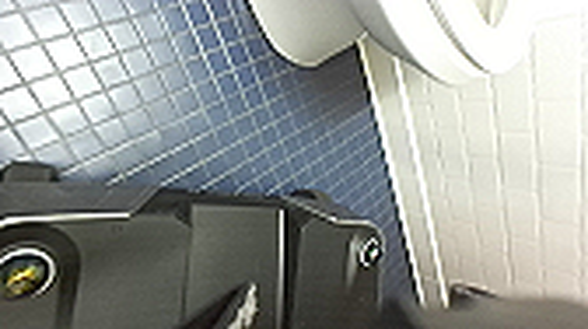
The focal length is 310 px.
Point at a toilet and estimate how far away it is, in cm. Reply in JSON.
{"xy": [460, 36], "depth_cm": 42.8}
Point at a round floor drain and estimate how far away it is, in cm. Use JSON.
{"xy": [26, 264], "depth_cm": 30.6}
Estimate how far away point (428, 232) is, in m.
1.096
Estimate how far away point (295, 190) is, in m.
0.853
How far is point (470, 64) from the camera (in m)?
0.472
